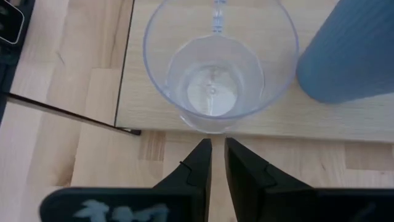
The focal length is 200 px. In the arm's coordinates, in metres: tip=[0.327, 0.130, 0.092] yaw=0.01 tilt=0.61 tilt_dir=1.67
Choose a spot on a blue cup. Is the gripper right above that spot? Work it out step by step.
Blue cup: pixel (348, 56)
Spot straight below the gripper: (214, 153)
Gap right in the image: about 0.072 m
Gap up in the image: about 0.048 m
Image right, in the arm's axes = (cos(yaw), sin(yaw)) = (cos(0.01), sin(0.01)) = (1.000, 0.010)
Image up, in the arm's axes = (-sin(yaw), cos(yaw)) = (-0.010, 1.000)
Move = gap right * image right + gap up * image up = 0.072 * (1.000, 0.010) + 0.048 * (-0.010, 1.000) = (0.072, 0.049) m
Target = tip + move = (0.327, 0.130) + (0.072, 0.049) = (0.399, 0.179) m
Length of the move = sqrt(0.072^2 + 0.049^2) = 0.087 m
Lined up (within 0.02 m)? 0.087 >= 0.02, so no
